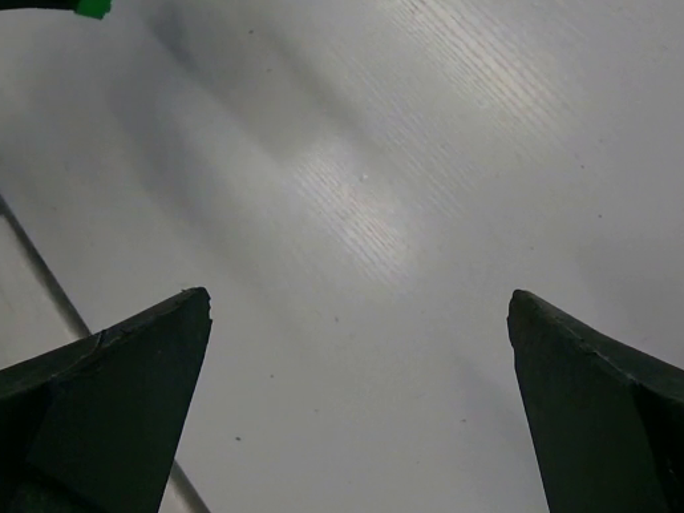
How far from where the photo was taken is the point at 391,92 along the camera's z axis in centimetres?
33.5

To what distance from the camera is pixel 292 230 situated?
37.5cm

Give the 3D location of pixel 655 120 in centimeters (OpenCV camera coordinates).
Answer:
(17.0, -7.4, 26.8)

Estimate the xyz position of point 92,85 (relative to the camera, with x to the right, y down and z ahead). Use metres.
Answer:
(-0.214, -0.147, 0.455)

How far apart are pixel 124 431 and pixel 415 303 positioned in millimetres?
249

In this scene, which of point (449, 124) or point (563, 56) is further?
point (449, 124)

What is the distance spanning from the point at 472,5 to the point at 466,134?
79 mm

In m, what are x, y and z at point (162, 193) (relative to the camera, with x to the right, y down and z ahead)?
(-0.143, -0.051, 0.426)

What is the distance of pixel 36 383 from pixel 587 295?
10.95 inches

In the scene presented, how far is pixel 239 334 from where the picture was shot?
0.401 m

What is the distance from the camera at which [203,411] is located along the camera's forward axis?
42.2 centimetres

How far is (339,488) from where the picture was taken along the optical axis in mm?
372

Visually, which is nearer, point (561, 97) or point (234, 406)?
point (561, 97)

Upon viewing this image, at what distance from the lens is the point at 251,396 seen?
15.76 inches

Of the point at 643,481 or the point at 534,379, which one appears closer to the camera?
the point at 643,481

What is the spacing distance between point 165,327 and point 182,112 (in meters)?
0.327

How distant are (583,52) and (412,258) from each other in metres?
0.158

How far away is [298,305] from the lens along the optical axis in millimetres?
377

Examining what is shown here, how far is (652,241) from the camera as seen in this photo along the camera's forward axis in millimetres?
273

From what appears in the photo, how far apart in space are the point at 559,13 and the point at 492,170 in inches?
3.81

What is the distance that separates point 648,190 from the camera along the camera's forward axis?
0.272m

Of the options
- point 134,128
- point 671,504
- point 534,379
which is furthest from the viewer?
point 134,128

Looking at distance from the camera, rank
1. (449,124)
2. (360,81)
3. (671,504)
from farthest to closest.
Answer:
1. (360,81)
2. (449,124)
3. (671,504)
